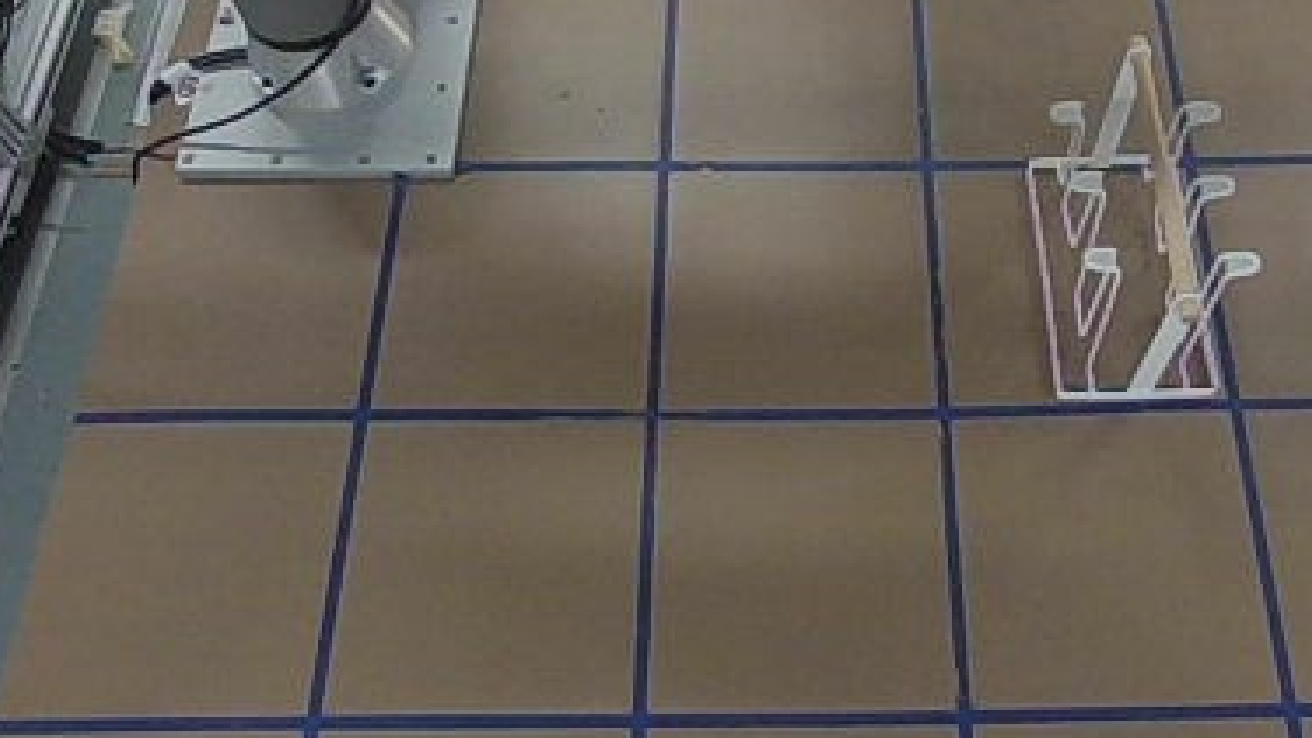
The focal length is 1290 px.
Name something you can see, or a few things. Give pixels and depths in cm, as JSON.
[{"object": "white wire cup rack", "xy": [1131, 281], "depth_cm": 111.2}]
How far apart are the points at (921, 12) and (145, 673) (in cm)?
87.1
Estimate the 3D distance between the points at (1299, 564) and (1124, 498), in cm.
13.8
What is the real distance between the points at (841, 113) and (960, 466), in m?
0.36
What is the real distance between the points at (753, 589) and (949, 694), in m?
0.17
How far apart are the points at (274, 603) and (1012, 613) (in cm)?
56.3
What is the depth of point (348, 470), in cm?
103.8
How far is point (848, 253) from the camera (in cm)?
113.9
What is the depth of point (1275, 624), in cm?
97.4
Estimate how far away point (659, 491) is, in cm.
102.8
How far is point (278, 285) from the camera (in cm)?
112.2
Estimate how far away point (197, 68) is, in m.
1.22
